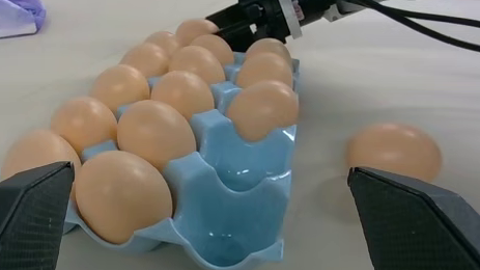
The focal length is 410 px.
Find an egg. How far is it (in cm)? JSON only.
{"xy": [122, 192], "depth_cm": 14.7}
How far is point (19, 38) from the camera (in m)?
0.473
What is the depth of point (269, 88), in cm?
20.9
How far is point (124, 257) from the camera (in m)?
0.170
